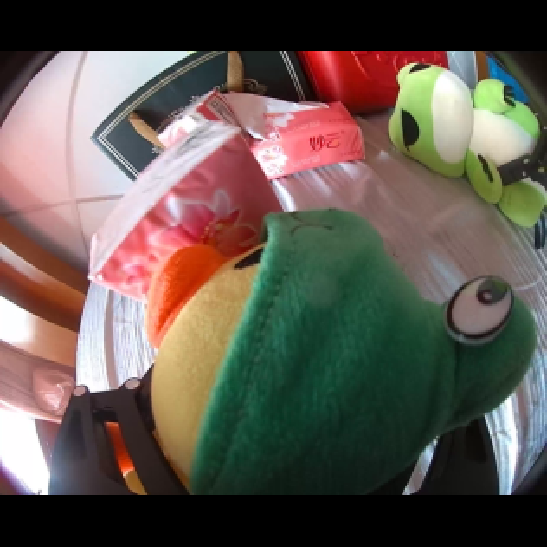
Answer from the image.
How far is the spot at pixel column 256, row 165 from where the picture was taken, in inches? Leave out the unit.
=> 2.9
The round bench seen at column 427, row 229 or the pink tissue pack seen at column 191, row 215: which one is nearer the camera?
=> pink tissue pack
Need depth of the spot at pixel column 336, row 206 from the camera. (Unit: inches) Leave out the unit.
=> 6.8
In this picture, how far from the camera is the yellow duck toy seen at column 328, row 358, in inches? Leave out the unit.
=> 2.0
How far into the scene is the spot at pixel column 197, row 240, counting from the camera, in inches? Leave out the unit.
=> 3.1
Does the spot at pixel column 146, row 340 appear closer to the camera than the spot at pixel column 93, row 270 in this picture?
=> No
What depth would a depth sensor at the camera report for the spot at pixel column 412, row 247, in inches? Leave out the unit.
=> 5.3
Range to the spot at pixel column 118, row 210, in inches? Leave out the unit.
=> 3.1
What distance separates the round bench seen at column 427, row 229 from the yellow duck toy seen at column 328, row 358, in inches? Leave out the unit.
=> 6.0
